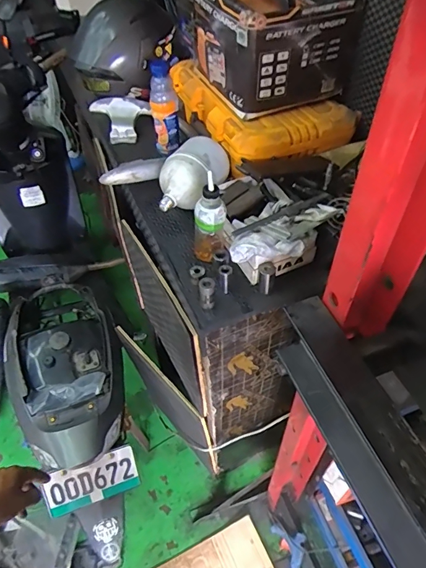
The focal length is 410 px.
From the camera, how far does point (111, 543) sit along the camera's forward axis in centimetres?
111.2

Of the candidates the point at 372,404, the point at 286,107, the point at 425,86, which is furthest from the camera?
the point at 286,107

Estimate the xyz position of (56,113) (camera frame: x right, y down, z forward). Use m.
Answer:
(-0.926, -1.006, 2.421)

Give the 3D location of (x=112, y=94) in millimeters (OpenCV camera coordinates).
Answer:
(-269, -505, 1096)

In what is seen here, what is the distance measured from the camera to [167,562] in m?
1.26

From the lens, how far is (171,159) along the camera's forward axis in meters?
0.84

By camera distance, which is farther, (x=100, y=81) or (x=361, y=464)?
(x=100, y=81)

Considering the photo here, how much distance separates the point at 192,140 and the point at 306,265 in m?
0.37

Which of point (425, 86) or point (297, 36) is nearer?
point (425, 86)

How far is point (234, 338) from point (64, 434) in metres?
0.47

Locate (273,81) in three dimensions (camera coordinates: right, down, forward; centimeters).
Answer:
(12.8, -42.5, 86.3)

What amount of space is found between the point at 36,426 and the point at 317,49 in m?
1.03

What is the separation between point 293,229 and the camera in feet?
2.40

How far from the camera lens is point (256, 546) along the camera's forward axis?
126.2 cm

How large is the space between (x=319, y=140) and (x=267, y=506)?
1140 millimetres

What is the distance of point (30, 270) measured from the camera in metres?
1.64

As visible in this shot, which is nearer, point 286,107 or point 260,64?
point 260,64

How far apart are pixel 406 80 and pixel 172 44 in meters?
1.01

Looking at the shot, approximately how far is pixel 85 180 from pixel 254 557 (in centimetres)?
217.4

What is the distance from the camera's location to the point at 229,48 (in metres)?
0.87

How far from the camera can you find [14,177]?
142.9 cm

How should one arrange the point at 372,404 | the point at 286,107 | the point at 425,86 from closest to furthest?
the point at 425,86, the point at 372,404, the point at 286,107

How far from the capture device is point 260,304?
74.5 centimetres
